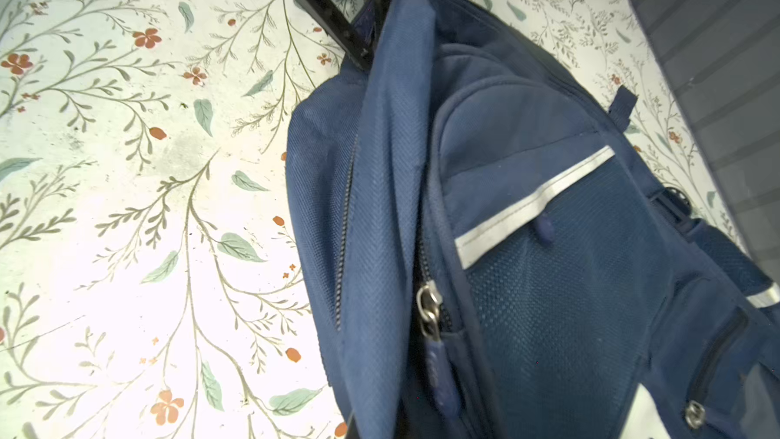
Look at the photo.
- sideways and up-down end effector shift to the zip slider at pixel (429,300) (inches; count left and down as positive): [-0.7, -0.9]
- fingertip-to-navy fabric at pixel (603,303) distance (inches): 5.7
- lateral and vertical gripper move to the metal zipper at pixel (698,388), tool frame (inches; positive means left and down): [-8.1, 2.9]
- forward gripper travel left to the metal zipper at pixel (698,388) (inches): 2.5
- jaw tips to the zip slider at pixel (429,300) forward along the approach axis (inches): 1.0
